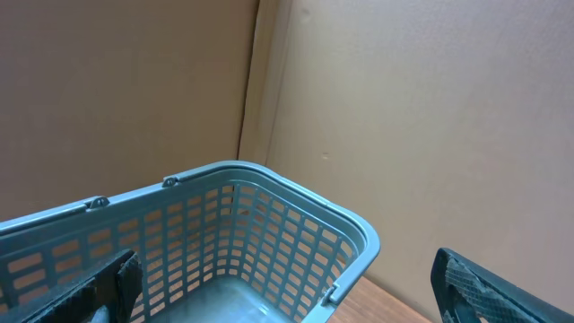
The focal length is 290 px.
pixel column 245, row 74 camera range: 71.2 cm
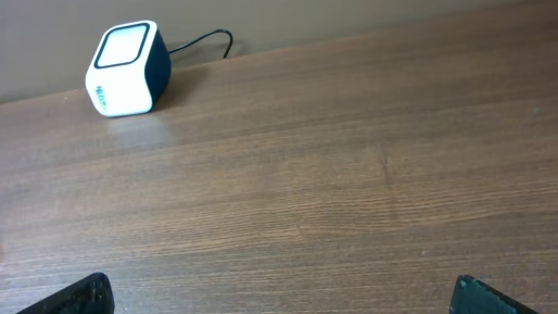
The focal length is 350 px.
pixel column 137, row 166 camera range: 38.9 cm
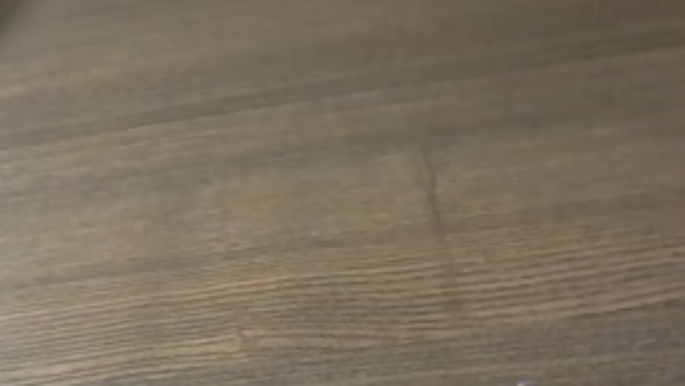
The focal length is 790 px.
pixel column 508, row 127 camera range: 34.8 cm
